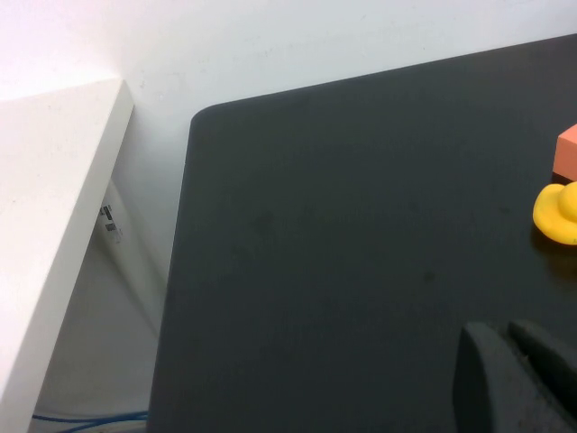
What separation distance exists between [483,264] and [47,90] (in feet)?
1.825

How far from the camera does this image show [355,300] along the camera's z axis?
411mm

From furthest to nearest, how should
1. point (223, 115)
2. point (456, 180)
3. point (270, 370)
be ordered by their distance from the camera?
point (223, 115)
point (456, 180)
point (270, 370)

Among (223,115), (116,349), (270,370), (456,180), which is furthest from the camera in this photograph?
(116,349)

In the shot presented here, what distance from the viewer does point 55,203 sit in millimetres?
499

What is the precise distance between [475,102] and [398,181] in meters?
0.158

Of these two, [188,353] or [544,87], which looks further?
[544,87]

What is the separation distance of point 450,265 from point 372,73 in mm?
348

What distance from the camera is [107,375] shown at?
104.2cm

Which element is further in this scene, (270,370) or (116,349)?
(116,349)

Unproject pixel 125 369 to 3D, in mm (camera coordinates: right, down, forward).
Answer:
(-309, 276, 1033)

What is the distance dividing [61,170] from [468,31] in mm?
488

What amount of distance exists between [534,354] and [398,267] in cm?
33.3

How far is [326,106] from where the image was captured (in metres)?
0.644

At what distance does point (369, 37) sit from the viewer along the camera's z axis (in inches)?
26.05

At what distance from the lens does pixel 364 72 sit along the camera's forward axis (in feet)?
2.262

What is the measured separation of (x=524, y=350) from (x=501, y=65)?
0.622m

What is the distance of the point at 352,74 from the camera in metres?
0.690

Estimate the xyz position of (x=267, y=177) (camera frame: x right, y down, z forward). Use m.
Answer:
(-0.024, -0.045, 0.553)

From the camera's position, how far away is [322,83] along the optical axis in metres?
0.694

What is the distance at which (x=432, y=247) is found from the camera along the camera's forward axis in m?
0.440

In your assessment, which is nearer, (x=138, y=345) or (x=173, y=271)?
(x=173, y=271)

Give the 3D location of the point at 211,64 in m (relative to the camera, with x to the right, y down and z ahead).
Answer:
(-0.097, -0.192, 0.672)
